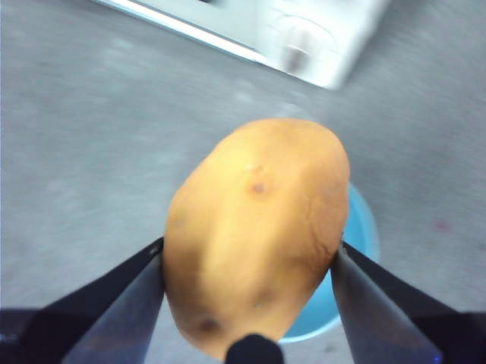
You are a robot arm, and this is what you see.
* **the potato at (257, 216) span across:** 5.5 centimetres
